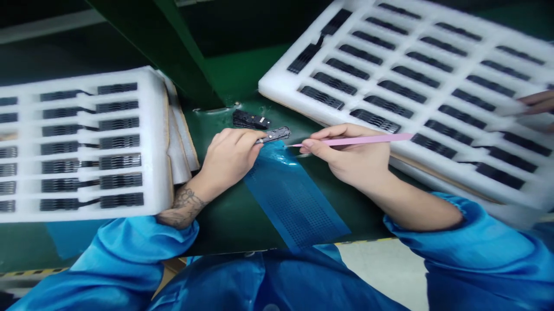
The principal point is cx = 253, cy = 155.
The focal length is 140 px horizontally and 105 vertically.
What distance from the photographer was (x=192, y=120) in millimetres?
269

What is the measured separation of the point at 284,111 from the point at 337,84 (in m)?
0.091

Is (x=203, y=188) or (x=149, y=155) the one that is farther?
(x=203, y=188)

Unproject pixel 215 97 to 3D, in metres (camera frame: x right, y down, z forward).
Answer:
(-0.073, -0.149, 0.262)

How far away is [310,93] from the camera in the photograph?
202 millimetres

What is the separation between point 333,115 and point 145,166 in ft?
0.881

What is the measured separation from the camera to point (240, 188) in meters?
0.253

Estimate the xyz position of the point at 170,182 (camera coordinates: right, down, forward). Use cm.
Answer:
(-12.1, 5.1, 19.7)

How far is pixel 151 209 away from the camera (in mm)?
168

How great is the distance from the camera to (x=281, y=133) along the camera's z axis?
9.30 inches

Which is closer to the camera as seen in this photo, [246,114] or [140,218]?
[140,218]

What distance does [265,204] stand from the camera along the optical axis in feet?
0.807

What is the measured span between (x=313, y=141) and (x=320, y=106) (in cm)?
7.1

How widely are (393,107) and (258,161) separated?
22.5 centimetres

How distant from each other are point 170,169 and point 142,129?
0.260ft

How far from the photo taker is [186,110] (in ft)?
0.879

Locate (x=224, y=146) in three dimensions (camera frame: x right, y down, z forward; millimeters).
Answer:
(-41, -18, 191)

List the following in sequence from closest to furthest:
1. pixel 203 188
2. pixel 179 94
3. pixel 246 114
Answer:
1. pixel 203 188
2. pixel 246 114
3. pixel 179 94

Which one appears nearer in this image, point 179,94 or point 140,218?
point 140,218

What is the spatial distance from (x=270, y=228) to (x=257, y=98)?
0.319 meters

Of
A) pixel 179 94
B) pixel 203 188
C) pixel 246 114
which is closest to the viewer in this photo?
pixel 203 188

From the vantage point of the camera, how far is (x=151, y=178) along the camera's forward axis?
170 millimetres

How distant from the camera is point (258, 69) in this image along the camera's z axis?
10.39 inches
